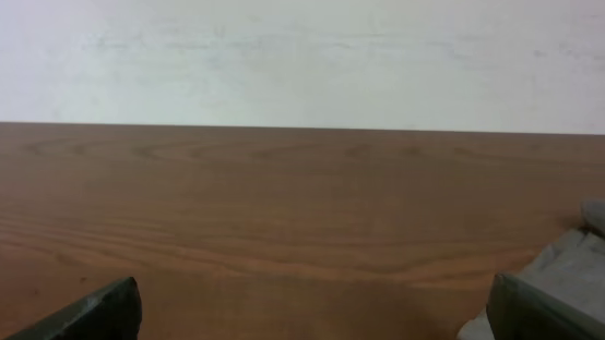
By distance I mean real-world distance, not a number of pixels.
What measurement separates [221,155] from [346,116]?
0.700 feet

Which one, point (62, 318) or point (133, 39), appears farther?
point (133, 39)

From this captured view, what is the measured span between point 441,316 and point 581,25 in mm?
464

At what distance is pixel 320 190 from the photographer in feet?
1.46

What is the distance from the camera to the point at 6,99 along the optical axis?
2.206ft

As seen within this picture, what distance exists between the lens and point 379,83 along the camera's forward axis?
55.5 centimetres

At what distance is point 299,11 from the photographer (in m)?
0.53

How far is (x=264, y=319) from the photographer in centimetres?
28.4

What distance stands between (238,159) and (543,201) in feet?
1.30

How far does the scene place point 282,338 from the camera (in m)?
0.27

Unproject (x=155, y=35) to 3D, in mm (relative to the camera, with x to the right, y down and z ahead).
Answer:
(-235, -216, 574)

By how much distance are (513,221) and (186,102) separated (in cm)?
52.4

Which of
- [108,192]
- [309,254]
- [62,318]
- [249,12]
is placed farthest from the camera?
[249,12]

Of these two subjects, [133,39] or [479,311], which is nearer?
[479,311]

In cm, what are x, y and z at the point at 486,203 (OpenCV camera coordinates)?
(21.5, 3.9, 40.6)

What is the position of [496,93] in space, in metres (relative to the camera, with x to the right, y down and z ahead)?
(0.297, -0.118, 0.535)

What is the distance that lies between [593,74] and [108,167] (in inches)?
28.26

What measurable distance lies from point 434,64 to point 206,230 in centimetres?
40.3

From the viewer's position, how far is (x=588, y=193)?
41.5 cm

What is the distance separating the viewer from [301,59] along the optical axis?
0.56 meters

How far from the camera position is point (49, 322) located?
7.0 cm

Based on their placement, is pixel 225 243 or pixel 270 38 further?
pixel 270 38

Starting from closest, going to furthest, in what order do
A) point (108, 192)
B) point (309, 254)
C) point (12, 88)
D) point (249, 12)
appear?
1. point (309, 254)
2. point (108, 192)
3. point (249, 12)
4. point (12, 88)
